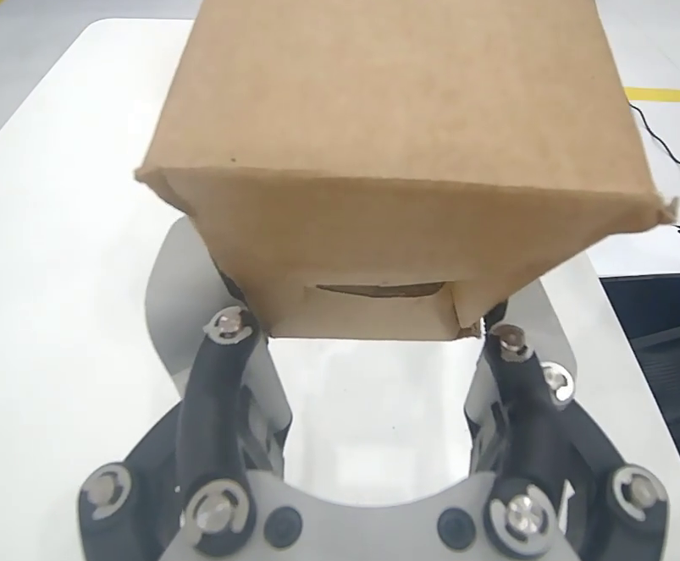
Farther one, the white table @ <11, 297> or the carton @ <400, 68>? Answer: The white table
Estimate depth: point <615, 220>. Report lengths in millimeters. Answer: ~59 millimeters
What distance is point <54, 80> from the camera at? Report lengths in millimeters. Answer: ~493 millimeters
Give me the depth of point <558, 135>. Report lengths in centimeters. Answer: ~5.8 centimeters
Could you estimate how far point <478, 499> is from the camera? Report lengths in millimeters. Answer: ~66 millimeters
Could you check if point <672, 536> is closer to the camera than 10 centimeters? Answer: No
